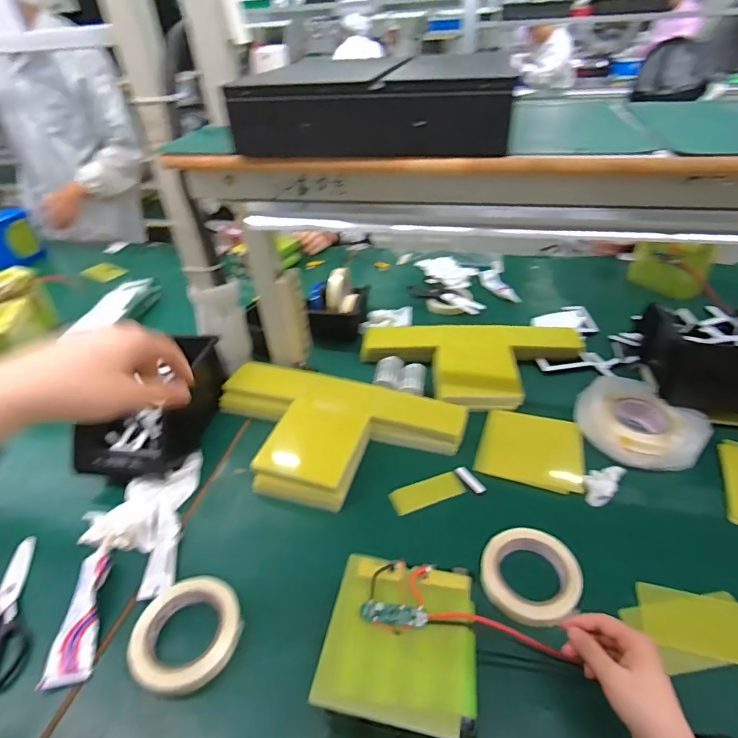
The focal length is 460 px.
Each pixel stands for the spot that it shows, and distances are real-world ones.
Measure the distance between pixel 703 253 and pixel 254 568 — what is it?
1050mm

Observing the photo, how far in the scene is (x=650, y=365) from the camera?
0.807 m

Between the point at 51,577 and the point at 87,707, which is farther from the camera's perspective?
the point at 51,577

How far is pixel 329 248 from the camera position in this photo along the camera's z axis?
1.351 m

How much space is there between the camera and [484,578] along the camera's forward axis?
0.555 metres

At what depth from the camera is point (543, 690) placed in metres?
0.445

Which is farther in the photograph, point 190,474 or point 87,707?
point 190,474

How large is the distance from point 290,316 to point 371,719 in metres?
0.575

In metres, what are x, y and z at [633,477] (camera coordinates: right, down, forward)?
(0.417, 0.170, 0.710)

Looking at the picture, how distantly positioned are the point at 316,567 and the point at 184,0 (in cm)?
73.1

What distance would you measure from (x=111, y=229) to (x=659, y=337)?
1749 millimetres

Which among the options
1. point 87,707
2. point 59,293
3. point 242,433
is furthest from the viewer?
point 59,293

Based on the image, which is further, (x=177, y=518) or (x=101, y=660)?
(x=177, y=518)

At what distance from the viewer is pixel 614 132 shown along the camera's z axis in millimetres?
1591

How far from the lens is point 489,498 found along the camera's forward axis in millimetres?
652

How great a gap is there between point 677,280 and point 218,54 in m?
0.975

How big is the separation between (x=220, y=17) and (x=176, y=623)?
0.727 metres

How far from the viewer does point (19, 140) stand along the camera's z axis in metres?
1.483

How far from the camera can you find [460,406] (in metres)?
0.747

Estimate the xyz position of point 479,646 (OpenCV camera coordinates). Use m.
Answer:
(0.115, 0.286, 0.476)

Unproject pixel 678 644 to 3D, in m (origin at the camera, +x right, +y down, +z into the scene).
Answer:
(0.336, 0.299, 0.495)

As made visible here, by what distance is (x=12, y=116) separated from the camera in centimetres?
143.5

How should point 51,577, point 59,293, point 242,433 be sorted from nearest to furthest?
point 51,577 < point 242,433 < point 59,293
